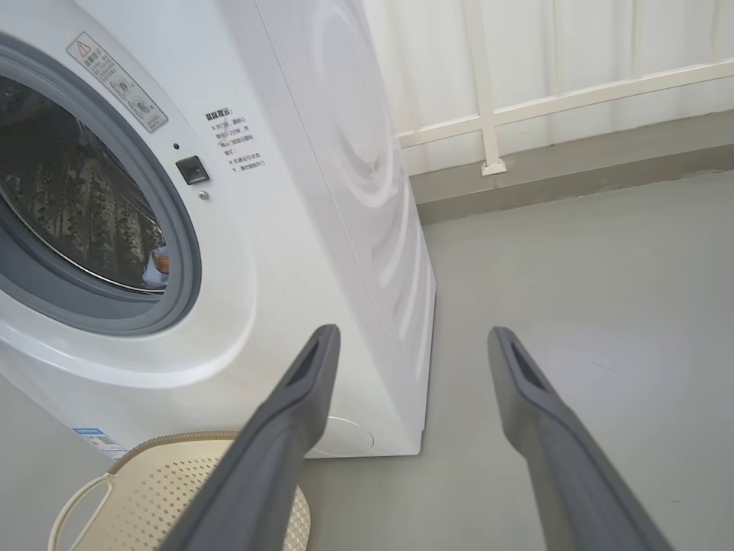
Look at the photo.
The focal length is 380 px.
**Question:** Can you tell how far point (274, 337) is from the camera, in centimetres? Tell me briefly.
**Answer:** Point (274, 337) appears at a camera distance of 39.2 cm.

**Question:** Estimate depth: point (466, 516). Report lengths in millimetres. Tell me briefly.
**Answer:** Looking through the camera, point (466, 516) is about 423 mm away.

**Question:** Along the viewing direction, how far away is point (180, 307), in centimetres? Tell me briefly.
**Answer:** The range from the camera to point (180, 307) is 42.0 cm.

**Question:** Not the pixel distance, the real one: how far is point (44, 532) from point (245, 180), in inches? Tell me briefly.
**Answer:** Point (245, 180) lies at a distance from point (44, 532) of about 28.7 in.

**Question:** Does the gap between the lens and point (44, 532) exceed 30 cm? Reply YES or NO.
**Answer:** YES

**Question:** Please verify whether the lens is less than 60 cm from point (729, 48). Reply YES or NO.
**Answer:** NO

